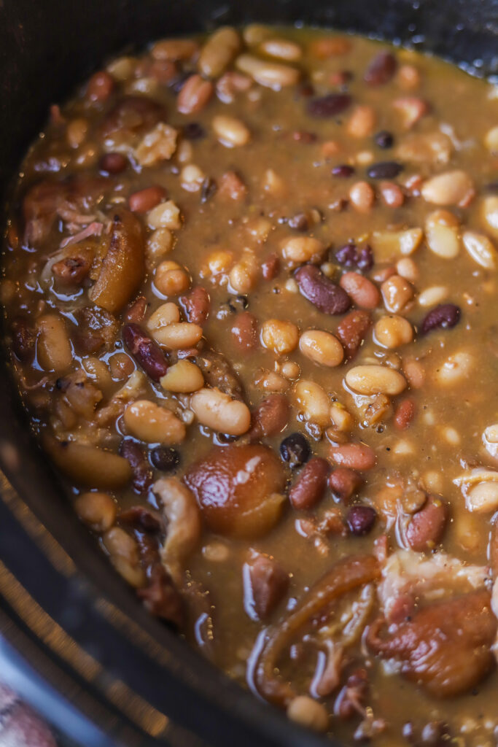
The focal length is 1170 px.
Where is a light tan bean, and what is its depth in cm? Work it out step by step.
Pixel: (268, 71)
Endpoints: (235, 61), (297, 82)
Apparent span = √((297 - 235)² + (82 - 61)²) = 65 px
True span ≈ 2.0 cm
Depth = focal length · true span / apparent span = 1170 · 2.0 / 65 = 36.0 cm
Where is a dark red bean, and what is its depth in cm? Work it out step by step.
Pixel: (145, 351)
Endpoints: (125, 324), (162, 375)
Apparent span = √((162 - 125)² + (375 - 324)²) = 63 px
True span ≈ 1.6 cm
Depth = focal length · true span / apparent span = 1170 · 1.6 / 63 = 29.7 cm
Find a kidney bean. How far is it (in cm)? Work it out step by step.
Pixel: (265, 585)
Endpoints: (260, 619), (267, 556)
Apparent span = √((267 - 260)² + (619 - 556)²) = 63 px
True span ≈ 1.5 cm
Depth = focal length · true span / apparent span = 1170 · 1.5 / 63 = 27.9 cm
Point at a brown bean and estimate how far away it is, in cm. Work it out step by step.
Pixel: (310, 484)
Endpoints: (297, 508), (322, 459)
Apparent span = √((322 - 297)² + (508 - 459)²) = 55 px
True span ≈ 1.4 cm
Depth = focal length · true span / apparent span = 1170 · 1.4 / 55 = 29.8 cm
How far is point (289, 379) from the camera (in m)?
0.30
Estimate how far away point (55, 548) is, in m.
0.25
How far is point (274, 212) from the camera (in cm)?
32.7
